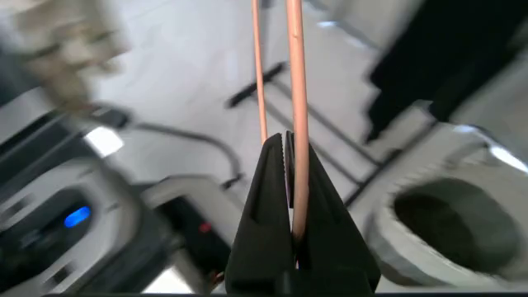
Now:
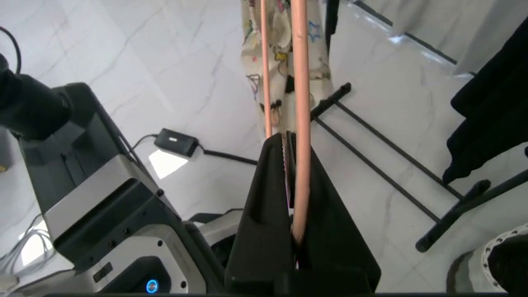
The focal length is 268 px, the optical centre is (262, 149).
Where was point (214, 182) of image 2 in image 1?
[148, 156]
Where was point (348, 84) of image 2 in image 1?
[282, 62]
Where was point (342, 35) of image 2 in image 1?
[278, 16]
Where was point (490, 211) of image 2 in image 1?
[396, 174]
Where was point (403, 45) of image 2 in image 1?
[330, 30]
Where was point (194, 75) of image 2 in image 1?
[124, 45]
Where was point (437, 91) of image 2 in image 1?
[359, 72]
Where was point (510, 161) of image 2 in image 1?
[411, 132]
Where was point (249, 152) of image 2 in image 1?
[186, 125]
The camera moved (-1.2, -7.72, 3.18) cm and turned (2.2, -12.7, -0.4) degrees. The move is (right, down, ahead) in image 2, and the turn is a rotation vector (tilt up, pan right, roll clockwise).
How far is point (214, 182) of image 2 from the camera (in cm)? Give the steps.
Match in image 1: (148, 156)
Lens distortion: small
Corrected for the turn = (148, 156) rotated by (-2.2, 12.7, 0.4) degrees = (213, 165)
Parallax in y = 165 - 182 = -17 px
Pixels from centre = 165 - 149 = 16 px
Depth = (focal length × move down - pixels from centre × move ahead) / parallax = (268 × (-7.72) - 16 × 3.18) / (-17) = (-2068.96 - 50.88) / (-17) = -2119.84 / (-17) = 124.7 cm
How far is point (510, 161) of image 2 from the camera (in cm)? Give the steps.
Match in image 1: (411, 132)
Lens distortion: small
Corrected for the turn = (411, 132) rotated by (-2.2, 12.7, 0.4) degrees = (501, 142)
Parallax in y = 142 - 161 = -19 px
Pixels from centre = 142 - 149 = -7 px
Depth = (focal length × move down - pixels from centre × move ahead) / parallax = (268 × (-7.72) - (-7) × 3.18) / (-19) = (-2068.96 - (-22.26)) / (-19) = -2046.7 / (-19) = 107.7 cm
